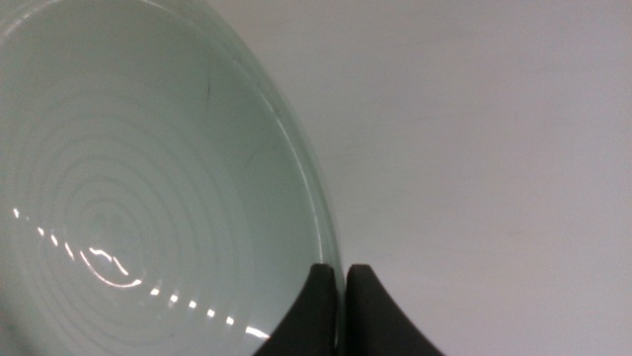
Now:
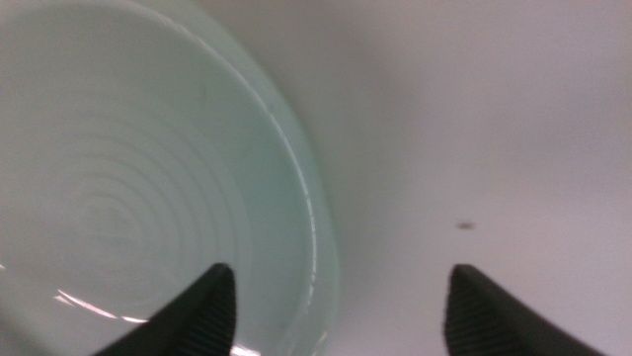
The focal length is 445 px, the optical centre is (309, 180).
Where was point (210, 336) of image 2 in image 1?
on the gripper
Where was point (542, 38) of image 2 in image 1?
[327, 141]
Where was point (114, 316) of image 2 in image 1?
out of view
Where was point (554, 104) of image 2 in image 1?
[345, 181]
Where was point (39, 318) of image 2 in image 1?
out of view
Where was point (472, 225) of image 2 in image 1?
hidden
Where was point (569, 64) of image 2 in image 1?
[347, 155]
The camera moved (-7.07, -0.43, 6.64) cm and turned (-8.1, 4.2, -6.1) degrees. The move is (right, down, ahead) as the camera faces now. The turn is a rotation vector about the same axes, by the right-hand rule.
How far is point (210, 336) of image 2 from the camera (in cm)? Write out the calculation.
Match in image 1: it moves with the camera, so can't triangulate
Estimated depth ≈ 9.8 cm
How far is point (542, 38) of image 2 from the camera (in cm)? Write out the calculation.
Match in image 1: (327, 141)
Lens distortion: small
Without the rotation = (327, 141) rotated by (8.1, -4.2, 6.1) degrees = (302, 77)
Parallax in x = 302 − 542 = -240 px
Pixels from centre = 302 − 309 = -7 px
Depth = (focal length × move right − pixels from centre × move ahead) ÷ parallax = (445 × (-7.07) − (-7) × 6.64) ÷ (-240) = (-3146.15 − (-46.48)) ÷ (-240) = -3099.67 ÷ (-240) = 12.9 cm
